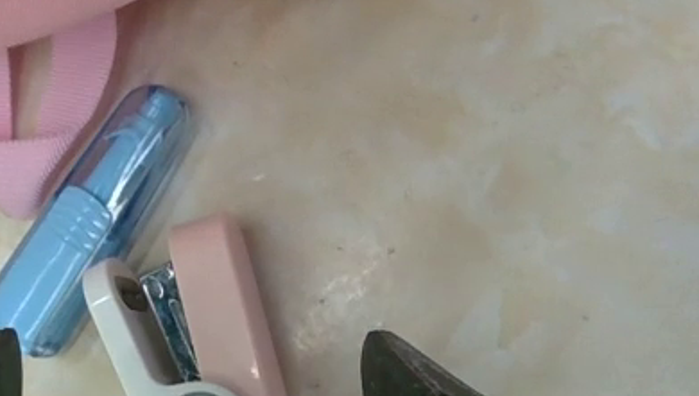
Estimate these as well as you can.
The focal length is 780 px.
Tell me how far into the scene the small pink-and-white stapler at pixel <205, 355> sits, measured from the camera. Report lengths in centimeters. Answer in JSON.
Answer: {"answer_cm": 18.7}
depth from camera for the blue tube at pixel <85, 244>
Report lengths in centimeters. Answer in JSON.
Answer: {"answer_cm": 20.6}
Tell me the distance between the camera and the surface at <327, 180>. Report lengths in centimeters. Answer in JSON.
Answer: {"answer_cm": 21.4}
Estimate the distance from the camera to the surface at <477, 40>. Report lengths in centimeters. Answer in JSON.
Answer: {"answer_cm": 21.5}
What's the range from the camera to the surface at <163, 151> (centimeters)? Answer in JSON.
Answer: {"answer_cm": 21.3}
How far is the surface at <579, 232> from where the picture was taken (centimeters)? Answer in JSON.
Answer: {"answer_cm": 20.4}
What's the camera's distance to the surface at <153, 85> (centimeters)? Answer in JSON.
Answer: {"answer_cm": 22.6}
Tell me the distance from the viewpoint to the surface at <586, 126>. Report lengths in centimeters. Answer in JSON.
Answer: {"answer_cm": 20.8}
